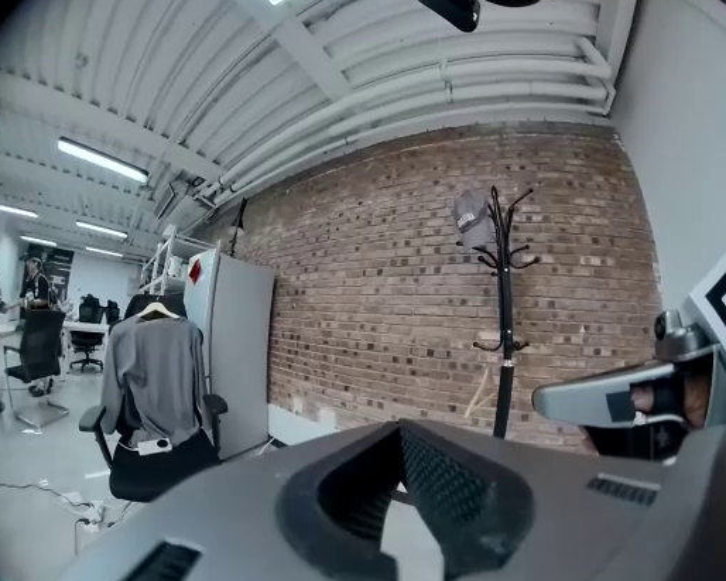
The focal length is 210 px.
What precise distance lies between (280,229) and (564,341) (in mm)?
2404

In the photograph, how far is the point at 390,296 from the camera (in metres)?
1.336

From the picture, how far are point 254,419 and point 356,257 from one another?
5.169 feet

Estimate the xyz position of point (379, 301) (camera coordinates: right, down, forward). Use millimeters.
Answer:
(103, 72, 1369)

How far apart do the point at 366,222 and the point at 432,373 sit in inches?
44.35

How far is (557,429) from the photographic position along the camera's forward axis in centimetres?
68.7

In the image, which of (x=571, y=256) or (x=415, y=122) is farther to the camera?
(x=415, y=122)

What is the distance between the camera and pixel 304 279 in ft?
5.779

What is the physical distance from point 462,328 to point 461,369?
229 mm

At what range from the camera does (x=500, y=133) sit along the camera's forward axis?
3.774 feet

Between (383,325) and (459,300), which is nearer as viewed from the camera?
(459,300)

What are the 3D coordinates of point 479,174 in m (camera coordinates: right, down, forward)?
(0.720, -0.774, 1.182)

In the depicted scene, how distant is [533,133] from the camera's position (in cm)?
102.9

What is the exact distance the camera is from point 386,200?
149.9 cm

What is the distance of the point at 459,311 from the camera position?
1098mm

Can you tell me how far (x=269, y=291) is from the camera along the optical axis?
1829mm

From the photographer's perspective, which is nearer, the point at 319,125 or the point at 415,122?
the point at 415,122

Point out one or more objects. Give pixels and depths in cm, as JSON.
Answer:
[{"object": "stand", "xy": [503, 334], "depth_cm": 71.5}]
